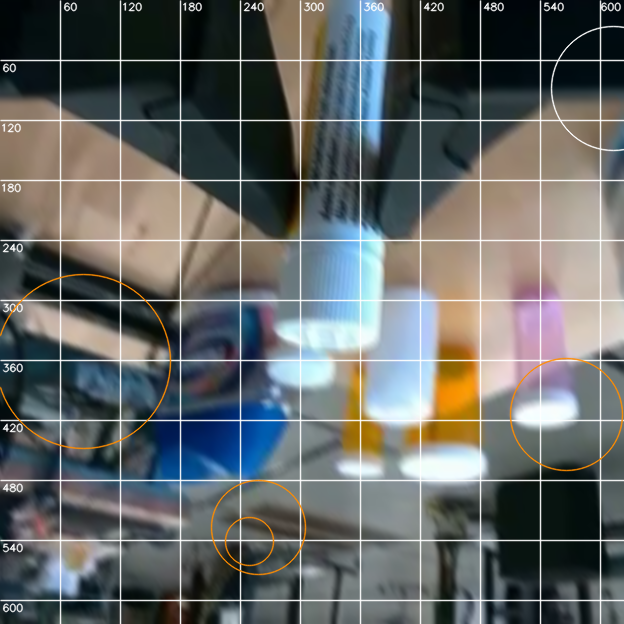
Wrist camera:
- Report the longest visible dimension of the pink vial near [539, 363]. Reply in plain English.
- Best guess, 65 millimetres.
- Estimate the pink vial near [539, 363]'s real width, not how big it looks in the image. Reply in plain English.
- I'd estimate 23 millimetres.
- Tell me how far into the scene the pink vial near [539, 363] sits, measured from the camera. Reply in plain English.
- About 249 millimetres from the camera.
